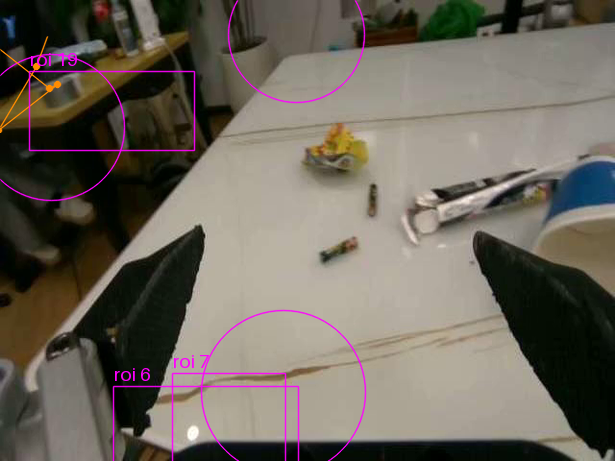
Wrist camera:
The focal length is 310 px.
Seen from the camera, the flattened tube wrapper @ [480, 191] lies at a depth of 32.0 cm.
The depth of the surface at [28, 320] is 150.2 cm.
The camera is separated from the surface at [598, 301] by 7.5 cm.
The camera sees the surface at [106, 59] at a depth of 140.6 cm.
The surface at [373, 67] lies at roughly 68.0 cm from the camera.
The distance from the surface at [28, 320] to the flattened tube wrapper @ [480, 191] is 197.1 cm.
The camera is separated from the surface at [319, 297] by 30.3 cm.
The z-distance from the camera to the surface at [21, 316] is 152.9 cm.
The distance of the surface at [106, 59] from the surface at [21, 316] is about 104.3 cm.
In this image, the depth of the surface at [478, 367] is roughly 23.3 cm.
